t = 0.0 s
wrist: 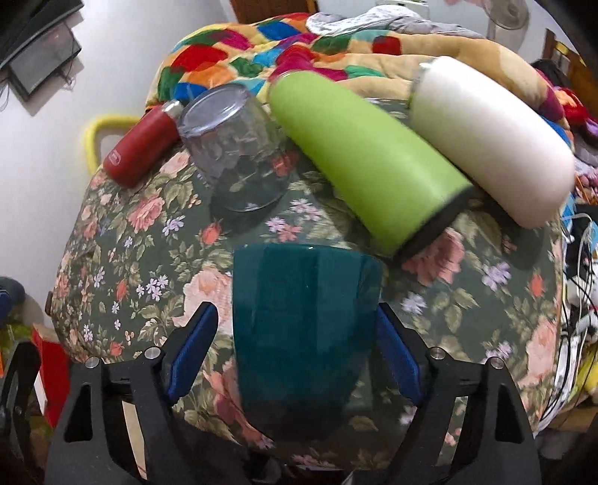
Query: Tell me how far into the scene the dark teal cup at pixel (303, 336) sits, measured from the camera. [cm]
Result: 8.2
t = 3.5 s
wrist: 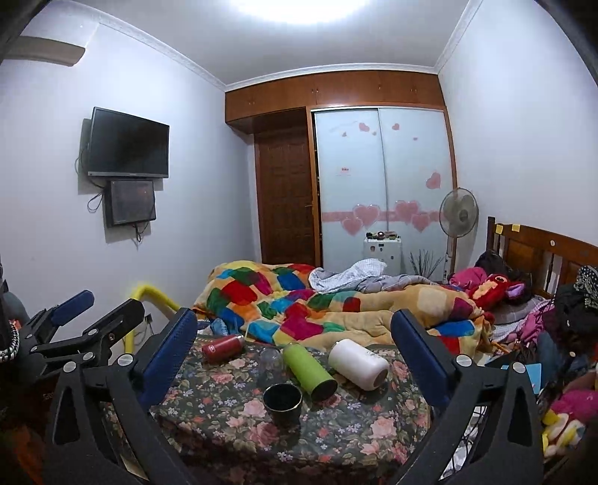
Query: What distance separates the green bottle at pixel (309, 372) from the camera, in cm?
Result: 45.1
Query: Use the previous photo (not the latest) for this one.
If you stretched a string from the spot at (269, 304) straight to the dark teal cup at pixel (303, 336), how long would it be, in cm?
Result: 1.7
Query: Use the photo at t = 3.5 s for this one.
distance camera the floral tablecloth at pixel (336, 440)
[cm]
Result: 31.1
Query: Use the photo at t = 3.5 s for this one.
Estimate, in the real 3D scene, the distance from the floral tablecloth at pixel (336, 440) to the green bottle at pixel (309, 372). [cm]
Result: 17.1
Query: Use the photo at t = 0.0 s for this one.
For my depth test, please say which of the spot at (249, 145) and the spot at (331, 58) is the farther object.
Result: spot at (331, 58)
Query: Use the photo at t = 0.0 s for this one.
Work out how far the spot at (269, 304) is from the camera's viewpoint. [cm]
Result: 8.1
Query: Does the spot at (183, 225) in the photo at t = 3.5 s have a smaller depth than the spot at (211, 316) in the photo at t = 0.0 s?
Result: No.
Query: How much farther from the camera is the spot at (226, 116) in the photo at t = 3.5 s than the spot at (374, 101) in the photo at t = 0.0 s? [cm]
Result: 222.5
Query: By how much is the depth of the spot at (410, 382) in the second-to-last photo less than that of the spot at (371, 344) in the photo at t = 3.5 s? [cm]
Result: 64.0
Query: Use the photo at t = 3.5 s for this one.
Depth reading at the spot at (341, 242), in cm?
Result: 239.4
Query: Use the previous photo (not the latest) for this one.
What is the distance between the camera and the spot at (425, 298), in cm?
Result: 12.7
